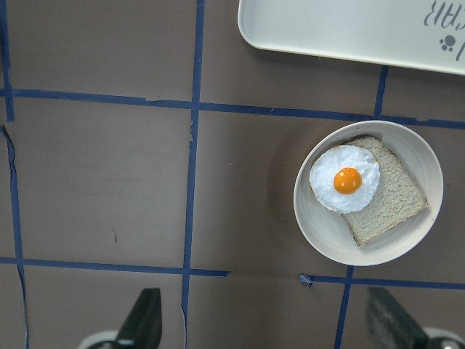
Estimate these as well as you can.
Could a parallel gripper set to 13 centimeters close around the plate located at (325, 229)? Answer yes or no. no
